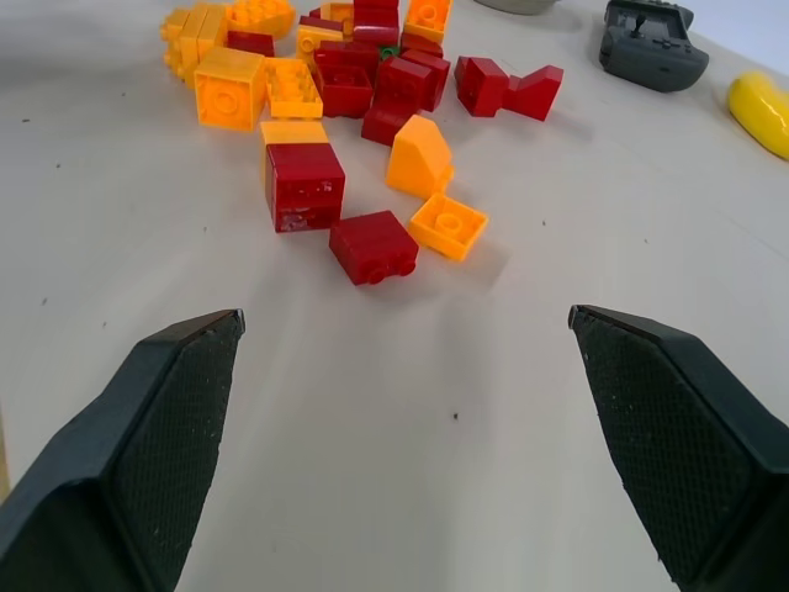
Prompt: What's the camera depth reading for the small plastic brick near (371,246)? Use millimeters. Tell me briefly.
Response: 213 mm.

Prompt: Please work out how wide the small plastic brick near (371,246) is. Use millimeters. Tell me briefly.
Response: Around 35 mm across.

